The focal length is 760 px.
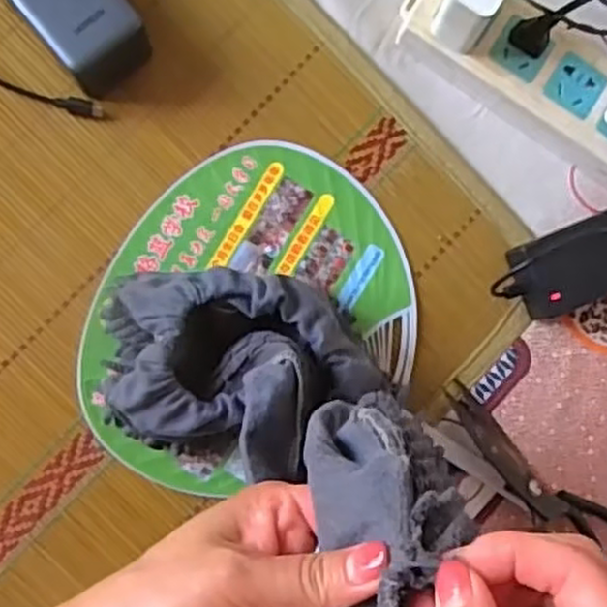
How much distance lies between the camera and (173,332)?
42.5cm

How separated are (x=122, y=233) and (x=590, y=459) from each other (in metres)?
0.343

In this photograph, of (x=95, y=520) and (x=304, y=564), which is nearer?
(x=304, y=564)

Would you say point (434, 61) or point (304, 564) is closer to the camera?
point (304, 564)

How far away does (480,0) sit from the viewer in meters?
0.433

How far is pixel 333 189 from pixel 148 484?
8.84 inches

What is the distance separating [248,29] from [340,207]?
130 mm

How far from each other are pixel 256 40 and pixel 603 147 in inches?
9.20

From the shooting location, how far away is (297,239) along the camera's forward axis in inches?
19.52

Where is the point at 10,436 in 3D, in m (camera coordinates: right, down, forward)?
(-0.184, 0.084, 0.471)

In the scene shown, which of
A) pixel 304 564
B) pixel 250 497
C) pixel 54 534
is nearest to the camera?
pixel 304 564

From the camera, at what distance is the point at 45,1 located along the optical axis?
447mm

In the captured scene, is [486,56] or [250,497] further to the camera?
[486,56]

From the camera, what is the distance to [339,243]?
49.8cm

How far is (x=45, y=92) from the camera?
48.9 centimetres

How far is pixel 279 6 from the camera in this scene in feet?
1.652

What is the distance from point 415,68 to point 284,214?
5.24 inches

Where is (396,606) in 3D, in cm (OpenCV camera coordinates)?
(2.9, 9.6, 23.4)

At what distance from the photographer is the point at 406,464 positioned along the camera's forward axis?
0.264 metres

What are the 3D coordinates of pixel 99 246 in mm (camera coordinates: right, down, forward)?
(-130, -36, 484)

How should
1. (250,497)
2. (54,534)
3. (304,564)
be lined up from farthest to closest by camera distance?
(54,534) > (250,497) > (304,564)

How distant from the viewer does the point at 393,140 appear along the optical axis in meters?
0.504

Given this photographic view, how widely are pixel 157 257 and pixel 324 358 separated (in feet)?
0.434
